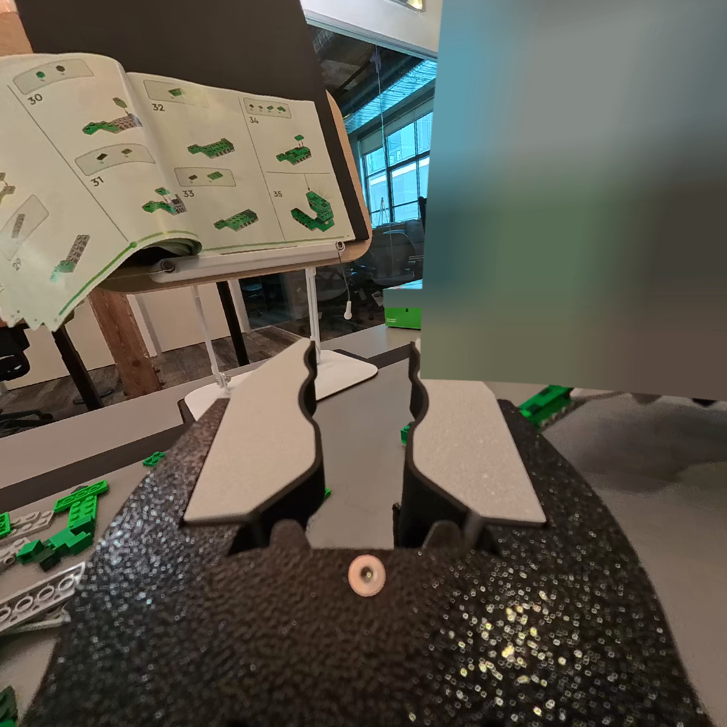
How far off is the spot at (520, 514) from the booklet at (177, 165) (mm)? Approx. 390 mm
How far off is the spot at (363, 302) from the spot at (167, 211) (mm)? Approx. 3811 mm
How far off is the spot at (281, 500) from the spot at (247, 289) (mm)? Approx. 4067 mm
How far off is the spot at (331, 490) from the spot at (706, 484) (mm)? Approx. 241 mm
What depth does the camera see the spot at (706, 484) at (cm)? Approx. 19.1 cm
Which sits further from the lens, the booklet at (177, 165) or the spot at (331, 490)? The booklet at (177, 165)
